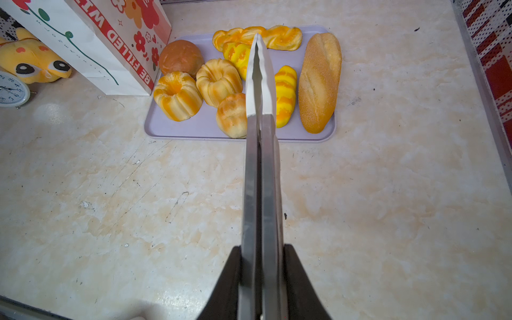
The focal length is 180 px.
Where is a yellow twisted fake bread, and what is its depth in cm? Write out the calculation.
Position in the image: (281, 38)
Edge pixels: (212, 38), (301, 37)
Apparent span = √((301 − 212)² + (38 − 37)²) = 89 px
Actual span ≈ 19.8 cm
Distance = focal length × actual span / apparent span = 180 × 19.8 / 89 = 40.0 cm
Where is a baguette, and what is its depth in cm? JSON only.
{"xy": [319, 81], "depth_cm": 29.7}
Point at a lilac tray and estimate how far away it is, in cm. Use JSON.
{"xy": [200, 128], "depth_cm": 36.1}
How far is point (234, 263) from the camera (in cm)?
7.9
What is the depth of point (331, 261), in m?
0.255
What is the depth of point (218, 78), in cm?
35.9
